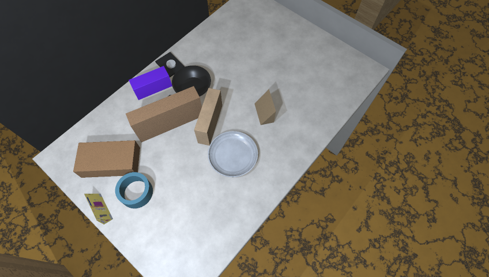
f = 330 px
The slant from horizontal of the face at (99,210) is 61 degrees.
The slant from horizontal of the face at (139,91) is 90 degrees.
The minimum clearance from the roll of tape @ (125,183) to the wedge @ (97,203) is 0.04 metres.
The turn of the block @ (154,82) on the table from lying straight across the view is 28 degrees.
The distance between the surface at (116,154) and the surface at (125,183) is 0.09 metres.
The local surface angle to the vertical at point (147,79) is 90 degrees.
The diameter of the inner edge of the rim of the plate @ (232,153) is 0.16 metres.
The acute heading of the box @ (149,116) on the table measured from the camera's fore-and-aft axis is 63 degrees.
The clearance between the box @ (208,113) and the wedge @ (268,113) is 0.11 metres.
